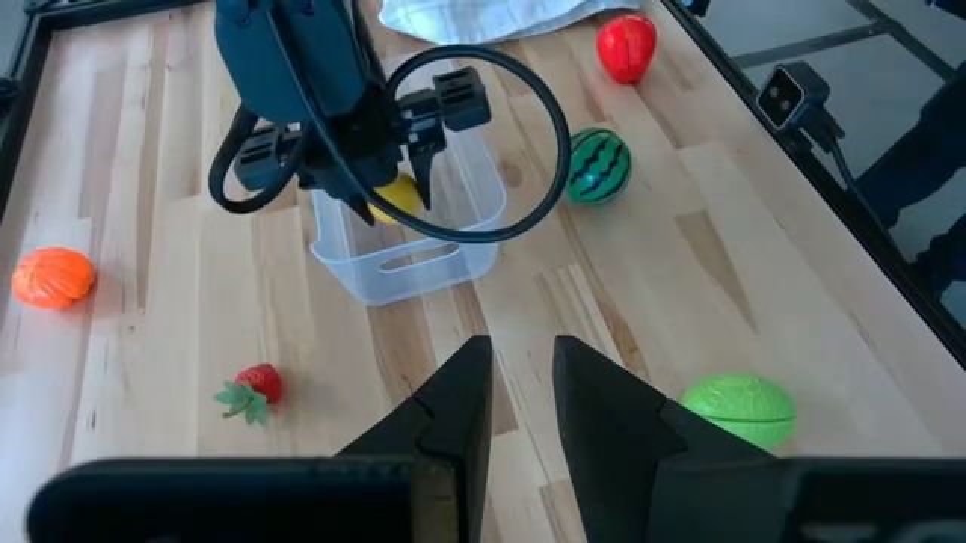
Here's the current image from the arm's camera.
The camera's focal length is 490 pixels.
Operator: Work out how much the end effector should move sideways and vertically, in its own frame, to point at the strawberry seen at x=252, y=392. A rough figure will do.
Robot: Left 17 centimetres and down 13 centimetres.
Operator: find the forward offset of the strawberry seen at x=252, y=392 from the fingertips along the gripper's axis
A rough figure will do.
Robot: 19 centimetres.
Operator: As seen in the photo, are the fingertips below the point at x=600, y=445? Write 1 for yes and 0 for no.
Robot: 0.
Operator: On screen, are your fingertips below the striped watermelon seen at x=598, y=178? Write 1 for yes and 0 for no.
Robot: 1.
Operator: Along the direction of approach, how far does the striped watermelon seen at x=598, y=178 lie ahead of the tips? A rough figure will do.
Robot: 31 centimetres.
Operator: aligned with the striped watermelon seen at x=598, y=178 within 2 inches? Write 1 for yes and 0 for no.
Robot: 0
